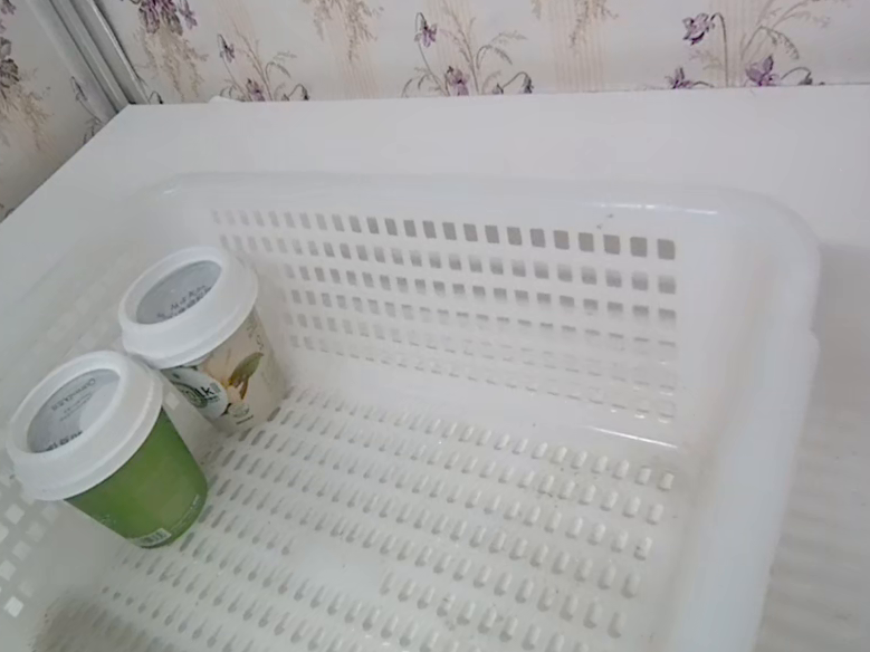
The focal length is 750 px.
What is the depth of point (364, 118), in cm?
63.6
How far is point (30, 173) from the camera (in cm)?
79.4
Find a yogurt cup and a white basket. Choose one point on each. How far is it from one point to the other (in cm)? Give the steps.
Yogurt cup: at (191, 329), depth ≈ 37.0 cm
White basket: at (445, 617), depth ≈ 31.1 cm
Difference in the image plane ≈ 16.7 cm
Depth difference = 37.0 - 31.1 = 5.9 cm
Total distance = √(difference in the image plane² + depth difference²) = √(16.7² + 5.9²) = 17.7 cm
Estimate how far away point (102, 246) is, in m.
0.404
